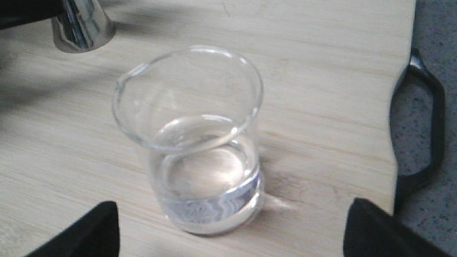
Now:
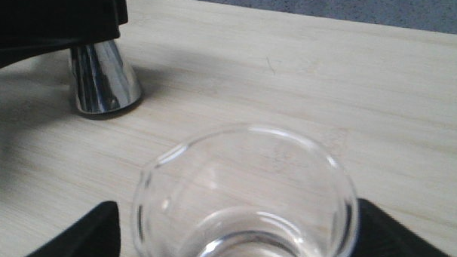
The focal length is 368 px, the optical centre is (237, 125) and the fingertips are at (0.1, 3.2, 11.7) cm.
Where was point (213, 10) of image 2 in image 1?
out of view
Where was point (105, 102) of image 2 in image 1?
[84, 42]
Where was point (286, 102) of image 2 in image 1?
[238, 40]
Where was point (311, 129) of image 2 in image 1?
[257, 61]
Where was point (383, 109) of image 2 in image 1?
[318, 42]
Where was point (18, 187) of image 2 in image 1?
[14, 119]
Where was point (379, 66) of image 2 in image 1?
[318, 6]
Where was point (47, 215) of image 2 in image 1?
[43, 138]
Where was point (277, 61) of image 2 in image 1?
[231, 5]
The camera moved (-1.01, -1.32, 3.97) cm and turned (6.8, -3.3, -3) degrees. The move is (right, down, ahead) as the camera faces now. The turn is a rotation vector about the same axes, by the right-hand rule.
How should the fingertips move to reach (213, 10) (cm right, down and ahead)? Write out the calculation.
Same point in image 1: out of view, so can't triangulate
Depth ≈ 29.9 cm
Right of the camera = (x - centre x) × depth / focal length = (213 - 237) × 29.9 / 368 = -1.9 cm
Down from the camera = (y - centre y) × depth / focal length = (10 - 125) × 29.9 / 368 = -9.3 cm
From the fingertips = (right, down, depth) - fingertips = (-1.9, -9.3, 29.9) - (0.1, 3.2, 11.7) = (-2.0, -12.5, 18.2) cm
Between the fingers? no
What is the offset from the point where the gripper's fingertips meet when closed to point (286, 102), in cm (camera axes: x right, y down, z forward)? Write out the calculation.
Same point in image 1: (238, 40)
Lens distortion: small
Corrected for the turn = (238, 40) rotated by (-6.8, 3.3, 3) degrees = (262, 86)
Parallax in x = 262 - 286 = -24 px
Pixels from centre = 262 - 237 = 25 px
Depth = (focal length × move right - pixels from centre × move ahead) / parallax = (368 × (-1.01) - 25 × 3.97) / (-24) = (-371.68 - 99.25) / (-24) = -470.93 / (-24) = 19.6 cm
Right of the camera = (x - centre x) × depth / focal length = (286 - 237) × 19.6 / 368 = 2.6 cm
Down from the camera = (y - centre y) × depth / focal length = (102 - 125) × 19.6 / 368 = -1.2 cm
From the fingertips = (right, down, depth) - fingertips = (2.6, -1.2, 19.6) - (0.1, 3.2, 11.7) = (2.5, -4.4, 7.9) cm
Between the fingers? no
